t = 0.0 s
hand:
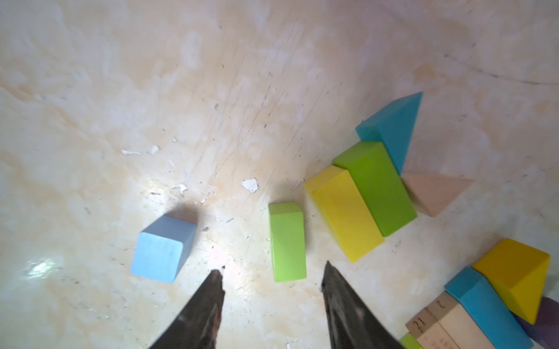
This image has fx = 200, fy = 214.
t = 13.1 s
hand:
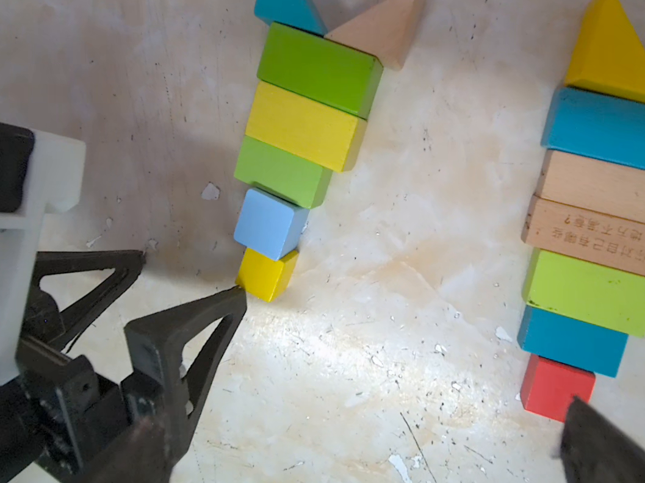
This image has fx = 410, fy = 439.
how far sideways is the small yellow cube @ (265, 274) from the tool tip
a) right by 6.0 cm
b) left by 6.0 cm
b
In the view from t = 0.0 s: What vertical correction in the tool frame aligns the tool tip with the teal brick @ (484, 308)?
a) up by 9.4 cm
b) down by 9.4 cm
b
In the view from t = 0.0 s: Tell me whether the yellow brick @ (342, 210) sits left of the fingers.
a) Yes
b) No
b
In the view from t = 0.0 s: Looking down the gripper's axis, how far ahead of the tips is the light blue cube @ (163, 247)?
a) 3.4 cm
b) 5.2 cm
a
